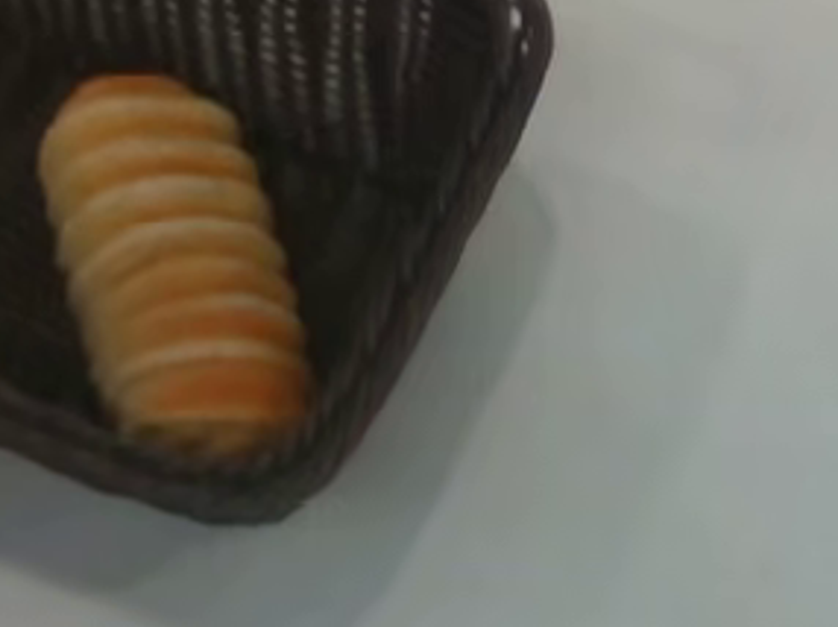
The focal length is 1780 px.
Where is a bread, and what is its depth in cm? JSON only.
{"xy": [171, 259], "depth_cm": 50.5}
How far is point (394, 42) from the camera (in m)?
0.535
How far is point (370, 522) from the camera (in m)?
0.544
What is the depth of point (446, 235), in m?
0.474
